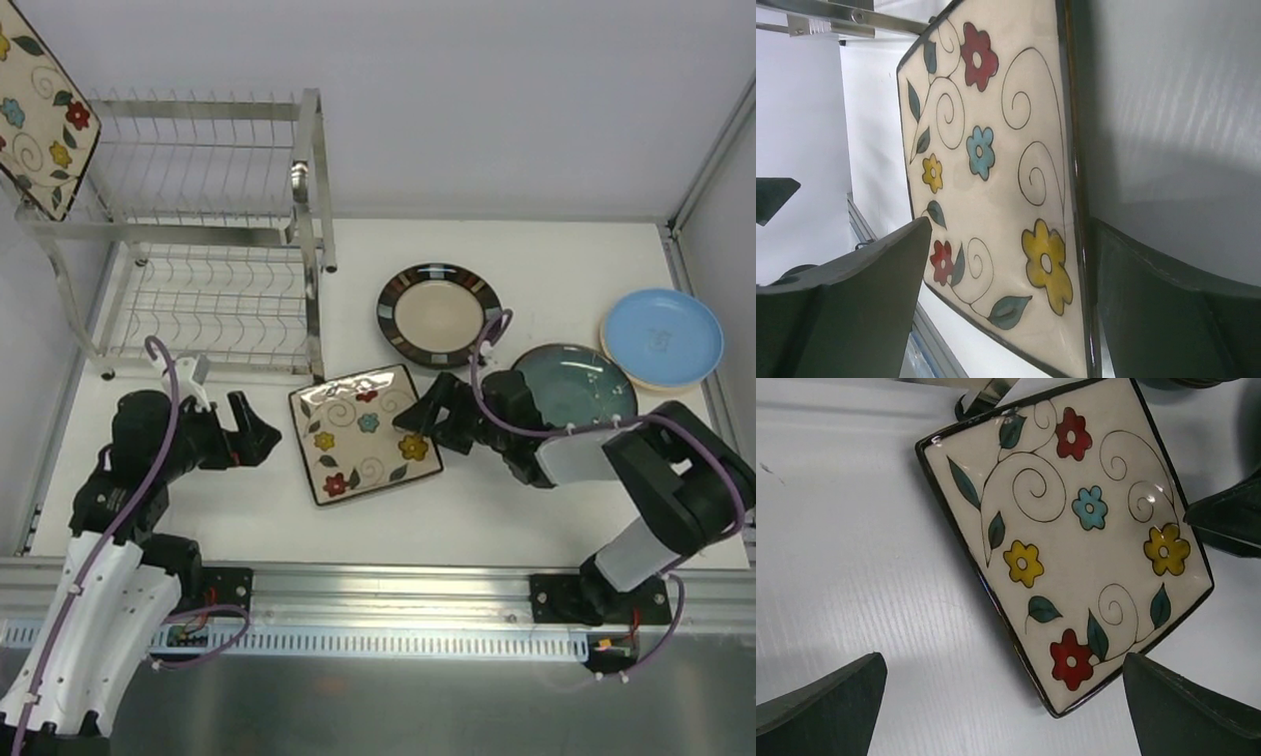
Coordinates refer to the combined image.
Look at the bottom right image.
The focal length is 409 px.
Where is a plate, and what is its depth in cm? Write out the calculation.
Location: (1072, 536)
Endpoints: (1017, 401), (1143, 651)
Size in pixels = sqrt((1143 - 1017)^2 + (651 - 401)^2) = 280 px
Physical size: about 21.8 cm
Distance = focal length * physical size / size in pixels = 409 * 21.8 / 280 = 31.8 cm
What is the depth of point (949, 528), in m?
0.277
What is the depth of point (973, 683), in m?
0.282
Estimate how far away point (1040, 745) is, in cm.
30.6
